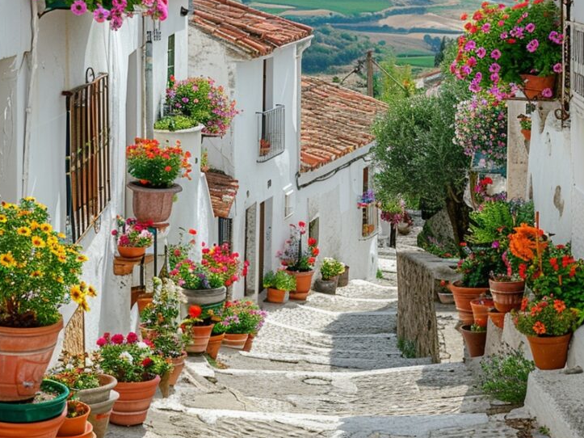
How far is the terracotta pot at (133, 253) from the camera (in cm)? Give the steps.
Edges: (118, 252), (145, 253)
Physical size ≈ 24.4 cm
Size in the image = √((145 - 118)² + (253 - 252)²) = 27 px
Focal length ≈ 1120 px
Distance from the camera = focal length · physical size / size in the image = 1120 · 24.4 / 27 = 1012.1 cm
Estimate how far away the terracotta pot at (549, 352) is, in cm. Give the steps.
Edges: (526, 337), (571, 337)
Physical size ≈ 32.1 cm
Size in the image = 571 - 526 = 45 px
Distance from the camera = focal length · physical size / size in the image = 1120 · 32.1 / 45 = 798.9 cm
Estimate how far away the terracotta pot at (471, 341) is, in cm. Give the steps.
Edges: (471, 325), (471, 357)
Physical size ≈ 32.2 cm
Size in the image = 357 - 325 = 32 px
Distance from the camera = focal length · physical size / size in the image = 1120 · 32.2 / 32 = 1127.0 cm
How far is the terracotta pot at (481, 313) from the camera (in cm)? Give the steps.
Edges: (481, 298), (481, 327)
Physical size ≈ 28.4 cm
Size in the image = 327 - 298 = 29 px
Distance from the camera = focal length · physical size / size in the image = 1120 · 28.4 / 29 = 1096.8 cm
